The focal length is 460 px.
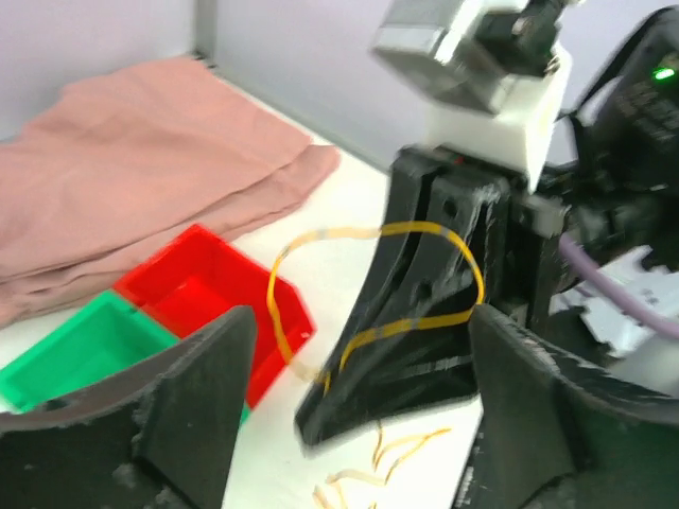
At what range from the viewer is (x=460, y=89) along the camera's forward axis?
0.497ft

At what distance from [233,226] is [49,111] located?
286 millimetres

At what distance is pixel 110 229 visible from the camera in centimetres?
55.0

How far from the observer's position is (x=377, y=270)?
0.193 m

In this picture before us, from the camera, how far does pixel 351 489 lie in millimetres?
468

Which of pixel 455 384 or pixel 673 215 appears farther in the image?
pixel 673 215

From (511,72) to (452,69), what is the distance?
2.5 centimetres

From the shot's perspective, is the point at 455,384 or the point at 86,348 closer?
the point at 455,384

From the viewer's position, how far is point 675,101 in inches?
6.30

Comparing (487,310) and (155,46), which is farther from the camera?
(155,46)

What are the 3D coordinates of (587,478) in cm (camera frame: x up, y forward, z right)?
(-3.5, 6.9, 3.9)

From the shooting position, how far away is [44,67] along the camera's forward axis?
2.091 ft

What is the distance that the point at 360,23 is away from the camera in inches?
28.61

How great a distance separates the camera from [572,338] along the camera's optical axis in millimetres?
486

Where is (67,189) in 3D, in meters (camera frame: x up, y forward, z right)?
(0.077, 0.561, -0.321)

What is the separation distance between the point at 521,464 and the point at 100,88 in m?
0.747

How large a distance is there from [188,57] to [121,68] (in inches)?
4.45

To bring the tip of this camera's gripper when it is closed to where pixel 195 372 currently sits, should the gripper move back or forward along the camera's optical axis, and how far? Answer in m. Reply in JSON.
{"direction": "back", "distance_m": 0.051}

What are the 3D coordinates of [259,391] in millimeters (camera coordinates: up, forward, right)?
(-141, 474, -81)

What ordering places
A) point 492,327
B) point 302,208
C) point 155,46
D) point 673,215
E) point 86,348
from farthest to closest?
point 155,46 > point 302,208 > point 86,348 > point 673,215 > point 492,327

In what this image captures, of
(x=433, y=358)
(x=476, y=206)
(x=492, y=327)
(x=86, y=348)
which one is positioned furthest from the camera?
(x=86, y=348)

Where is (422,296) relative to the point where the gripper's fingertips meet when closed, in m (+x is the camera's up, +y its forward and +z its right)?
(0.003, 0.025, 0.025)

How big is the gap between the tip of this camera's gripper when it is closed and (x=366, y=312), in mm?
40

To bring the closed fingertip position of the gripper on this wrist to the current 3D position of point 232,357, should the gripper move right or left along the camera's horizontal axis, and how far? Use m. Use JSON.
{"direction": "left", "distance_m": 0.036}

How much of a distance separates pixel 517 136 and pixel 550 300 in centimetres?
6.9

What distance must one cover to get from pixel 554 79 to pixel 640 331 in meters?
0.407

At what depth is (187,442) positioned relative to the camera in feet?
0.309
